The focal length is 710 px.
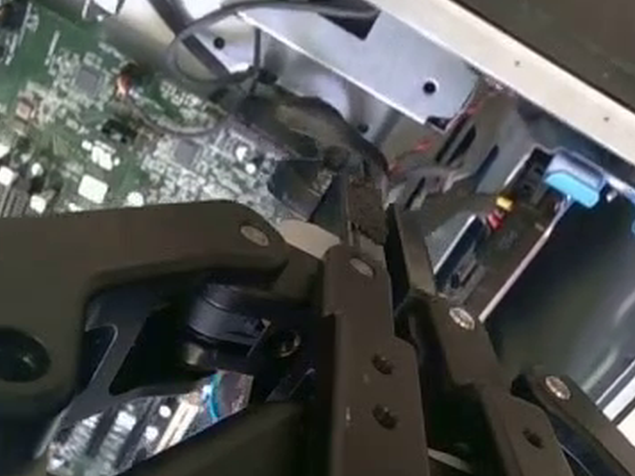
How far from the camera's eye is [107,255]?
0.294 feet

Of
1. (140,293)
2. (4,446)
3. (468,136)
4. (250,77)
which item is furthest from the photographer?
(250,77)

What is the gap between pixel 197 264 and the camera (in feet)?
0.331

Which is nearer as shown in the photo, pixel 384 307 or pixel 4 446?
pixel 4 446

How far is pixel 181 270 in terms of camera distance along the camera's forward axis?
98 millimetres

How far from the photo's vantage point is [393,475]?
0.074m

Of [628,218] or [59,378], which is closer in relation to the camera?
[59,378]

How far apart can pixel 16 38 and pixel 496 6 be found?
26.3 centimetres

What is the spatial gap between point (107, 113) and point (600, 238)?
24.1cm

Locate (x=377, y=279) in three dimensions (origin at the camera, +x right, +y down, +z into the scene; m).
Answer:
(0.010, 0.007, 0.119)

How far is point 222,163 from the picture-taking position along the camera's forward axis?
361 millimetres

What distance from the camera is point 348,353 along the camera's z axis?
9.1 cm

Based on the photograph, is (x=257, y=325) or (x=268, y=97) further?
(x=268, y=97)

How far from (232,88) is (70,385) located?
0.963ft

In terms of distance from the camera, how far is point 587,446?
4.07 inches

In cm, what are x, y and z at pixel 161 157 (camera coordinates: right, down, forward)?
(-7.9, -4.1, 36.4)

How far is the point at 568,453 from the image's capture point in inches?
4.14

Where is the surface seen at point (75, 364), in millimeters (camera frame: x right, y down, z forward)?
(-25, 13, 73)

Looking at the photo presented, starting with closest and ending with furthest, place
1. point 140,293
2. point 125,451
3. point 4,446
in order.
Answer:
point 4,446, point 140,293, point 125,451

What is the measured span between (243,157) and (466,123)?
130 millimetres

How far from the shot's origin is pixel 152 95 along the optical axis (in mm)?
352

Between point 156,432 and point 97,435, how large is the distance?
4.1 centimetres

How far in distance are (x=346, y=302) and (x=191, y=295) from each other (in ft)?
0.076
